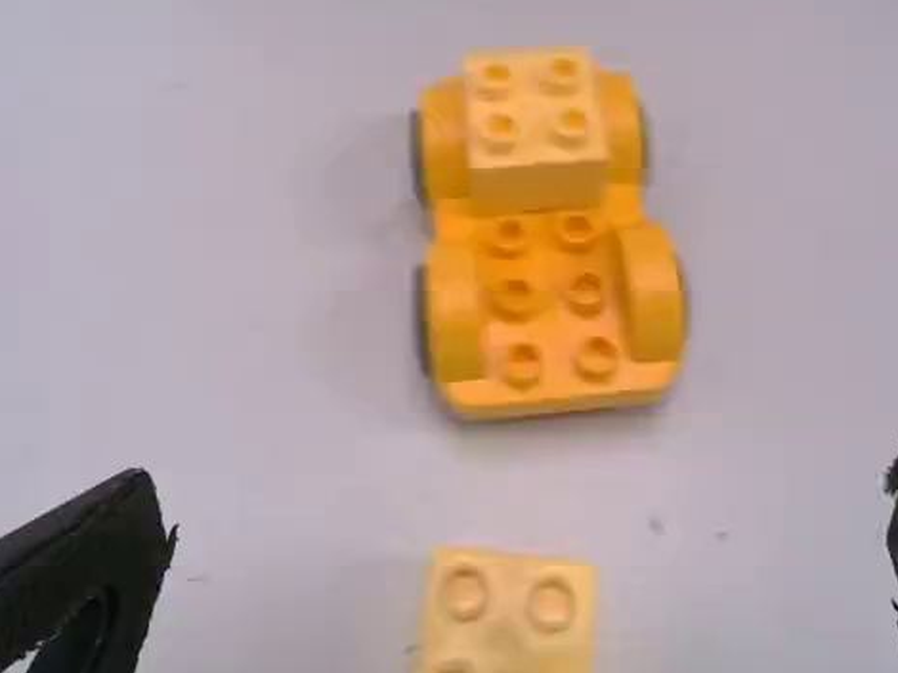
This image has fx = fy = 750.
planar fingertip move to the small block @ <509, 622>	left by 3 mm / down by 47 mm
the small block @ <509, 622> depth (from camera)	132 mm
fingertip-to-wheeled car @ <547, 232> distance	90 mm
